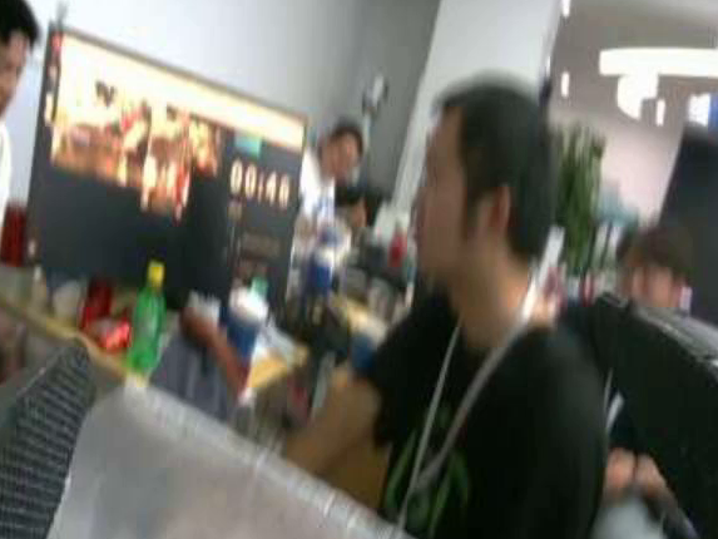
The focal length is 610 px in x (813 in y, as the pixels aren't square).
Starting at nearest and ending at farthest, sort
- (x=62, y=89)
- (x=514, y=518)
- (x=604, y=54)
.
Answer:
1. (x=514, y=518)
2. (x=62, y=89)
3. (x=604, y=54)

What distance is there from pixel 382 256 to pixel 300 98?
263.5 cm

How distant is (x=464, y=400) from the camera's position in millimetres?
1020

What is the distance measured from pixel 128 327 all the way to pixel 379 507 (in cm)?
58.7

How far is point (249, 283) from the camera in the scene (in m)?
1.427

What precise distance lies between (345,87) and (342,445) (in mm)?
4936

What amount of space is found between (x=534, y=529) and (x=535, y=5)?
446.3 cm

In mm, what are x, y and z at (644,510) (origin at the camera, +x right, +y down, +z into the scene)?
(879, 564, 1993)

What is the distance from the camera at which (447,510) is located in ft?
3.273

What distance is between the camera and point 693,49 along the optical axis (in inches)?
194.94

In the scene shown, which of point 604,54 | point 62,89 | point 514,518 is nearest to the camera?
point 514,518

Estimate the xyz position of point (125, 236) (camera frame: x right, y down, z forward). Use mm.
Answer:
(-487, -52, 1225)

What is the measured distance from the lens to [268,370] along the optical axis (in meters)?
1.469

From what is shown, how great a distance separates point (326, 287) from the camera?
208.7 cm

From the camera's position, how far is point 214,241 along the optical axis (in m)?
1.346

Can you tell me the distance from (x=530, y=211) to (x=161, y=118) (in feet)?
2.438

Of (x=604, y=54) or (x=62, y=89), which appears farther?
(x=604, y=54)

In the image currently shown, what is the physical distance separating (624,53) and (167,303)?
4.745m

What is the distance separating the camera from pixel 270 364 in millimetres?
1498

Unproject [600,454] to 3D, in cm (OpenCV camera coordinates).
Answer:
(36.1, 21.0, 96.5)

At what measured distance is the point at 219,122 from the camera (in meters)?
1.318

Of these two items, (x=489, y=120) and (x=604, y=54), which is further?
(x=604, y=54)

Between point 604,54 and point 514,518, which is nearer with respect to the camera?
point 514,518
